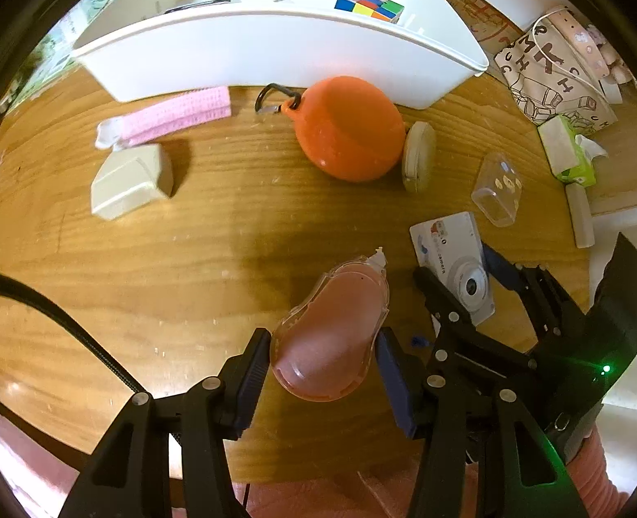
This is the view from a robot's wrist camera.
- distance camera to the pink tape dispenser at pixel (331, 332): 4.1 in.
- the pink tape dispenser at pixel (331, 332) / the spot at pixel (150, 197) distance: 5.4 in.
- the spot at pixel (509, 331) or the spot at pixel (250, 142) in front: The spot at pixel (250, 142).
